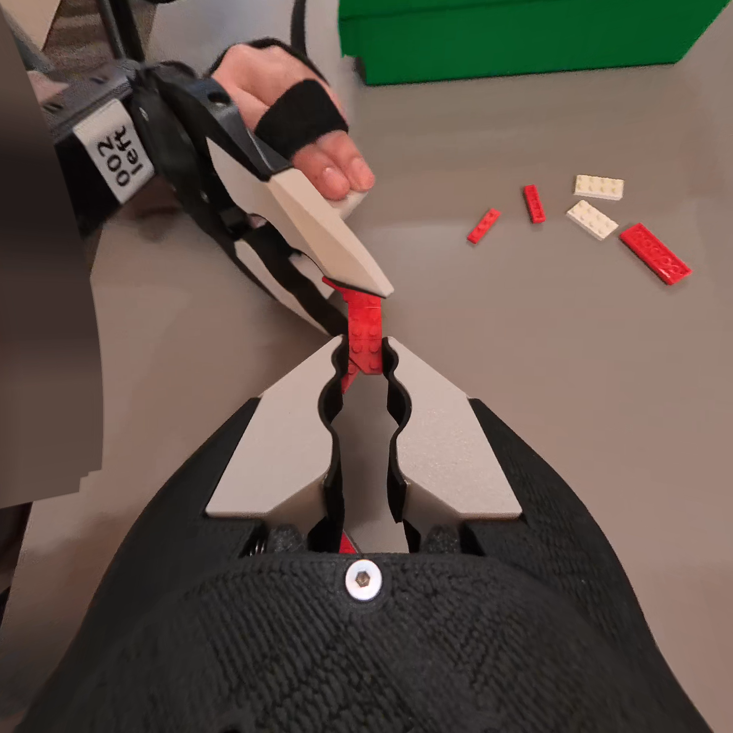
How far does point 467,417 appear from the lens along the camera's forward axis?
0.290ft

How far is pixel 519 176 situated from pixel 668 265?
12.3cm

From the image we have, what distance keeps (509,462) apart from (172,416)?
0.742 ft

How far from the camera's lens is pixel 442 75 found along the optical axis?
0.892ft

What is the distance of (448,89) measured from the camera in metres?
0.275

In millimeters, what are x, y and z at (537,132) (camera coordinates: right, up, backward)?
(141, 193, -254)

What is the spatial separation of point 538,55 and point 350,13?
0.157 metres

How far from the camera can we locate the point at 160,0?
293 millimetres

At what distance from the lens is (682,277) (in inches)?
8.13

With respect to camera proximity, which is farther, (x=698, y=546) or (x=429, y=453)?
(x=698, y=546)

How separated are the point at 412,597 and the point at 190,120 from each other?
0.186 metres

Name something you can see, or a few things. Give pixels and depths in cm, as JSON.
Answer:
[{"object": "green bin", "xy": [516, 41], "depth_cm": 24.6}, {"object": "small red plate assembly", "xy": [365, 322], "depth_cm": 14.8}]

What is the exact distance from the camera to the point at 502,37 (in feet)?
0.799

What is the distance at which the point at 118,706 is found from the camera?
0.038 metres

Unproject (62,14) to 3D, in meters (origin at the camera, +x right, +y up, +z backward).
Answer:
(-1.587, 1.834, -1.603)

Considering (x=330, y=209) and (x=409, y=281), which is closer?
(x=330, y=209)

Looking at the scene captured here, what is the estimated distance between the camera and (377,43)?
0.820 feet

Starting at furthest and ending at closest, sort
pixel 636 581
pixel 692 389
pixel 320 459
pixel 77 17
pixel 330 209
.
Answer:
pixel 77 17, pixel 692 389, pixel 636 581, pixel 330 209, pixel 320 459
